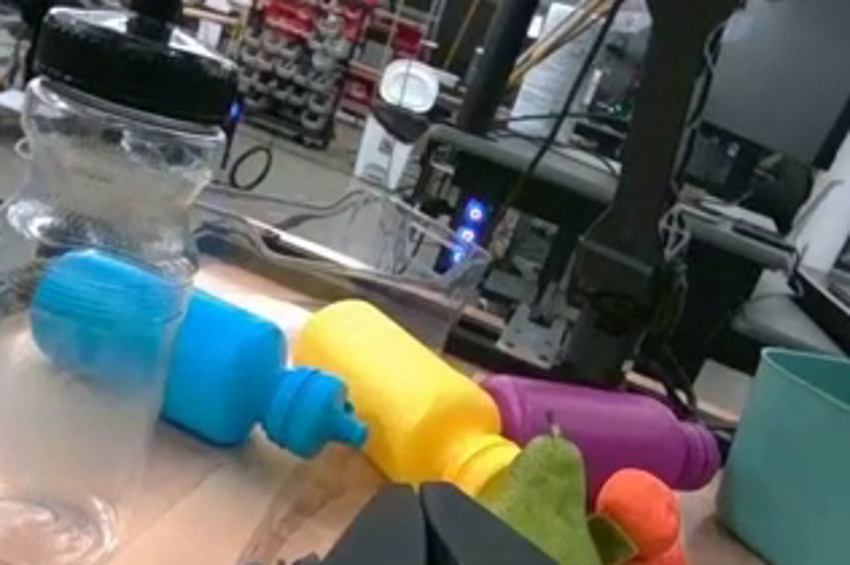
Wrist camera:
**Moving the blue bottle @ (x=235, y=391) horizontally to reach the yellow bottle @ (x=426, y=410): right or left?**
Right

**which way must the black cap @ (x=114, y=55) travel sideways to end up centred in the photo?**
Right

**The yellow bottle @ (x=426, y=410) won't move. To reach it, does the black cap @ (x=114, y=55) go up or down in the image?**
Down

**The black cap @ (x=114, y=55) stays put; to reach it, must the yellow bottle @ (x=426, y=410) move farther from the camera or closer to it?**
Closer

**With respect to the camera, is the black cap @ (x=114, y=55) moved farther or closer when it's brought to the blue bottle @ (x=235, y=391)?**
Farther

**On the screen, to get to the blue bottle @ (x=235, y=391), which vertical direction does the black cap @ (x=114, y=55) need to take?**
Down

